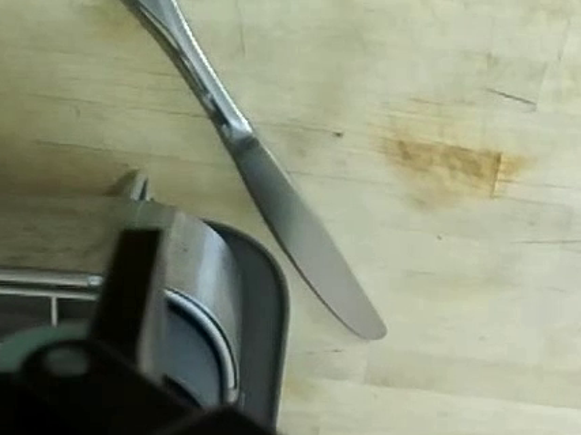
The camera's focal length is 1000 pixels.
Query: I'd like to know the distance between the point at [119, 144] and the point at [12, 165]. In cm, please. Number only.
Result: 5.4
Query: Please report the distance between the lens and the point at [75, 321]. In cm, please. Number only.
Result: 46.3
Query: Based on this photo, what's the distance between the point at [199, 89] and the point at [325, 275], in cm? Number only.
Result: 11.7
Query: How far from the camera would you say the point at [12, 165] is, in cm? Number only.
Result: 48.0
